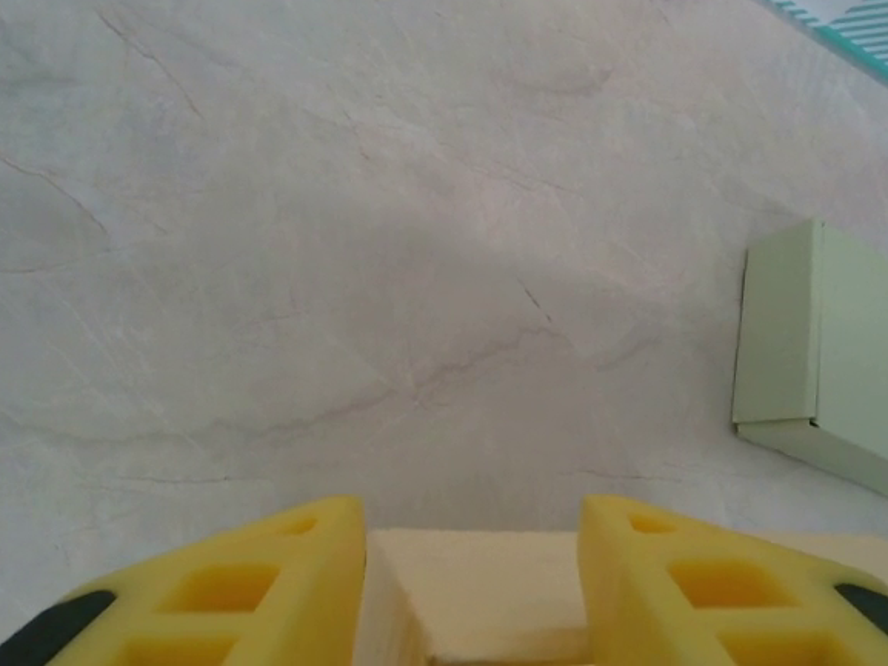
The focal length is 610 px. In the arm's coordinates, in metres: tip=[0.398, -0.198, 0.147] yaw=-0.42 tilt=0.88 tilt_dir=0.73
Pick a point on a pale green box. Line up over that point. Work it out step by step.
Pale green box: pixel (853, 346)
Spot straight below the gripper: (299, 515)
Error right in the image: about 0.232 m
Error up in the image: about 0.071 m
Image right, in the arm's axes = (cos(yaw), sin(yaw)) = (cos(-0.42), sin(-0.42)) = (0.913, -0.408)
Image up, in the arm's axes = (-sin(yaw), cos(yaw)) = (0.408, 0.913)
Move = error right * image right + error up * image up = 0.232 * (0.913, -0.408) + 0.071 * (0.408, 0.913) = (0.241, -0.030) m
Target = tip + move = (0.398, -0.198) + (0.241, -0.030) = (0.639, -0.228) m
Distance to move = sqrt(0.241^2 + (-0.030)^2) = 0.243 m
Lined up to begin with (within 0.02 m)? 0.243 >= 0.02, so no
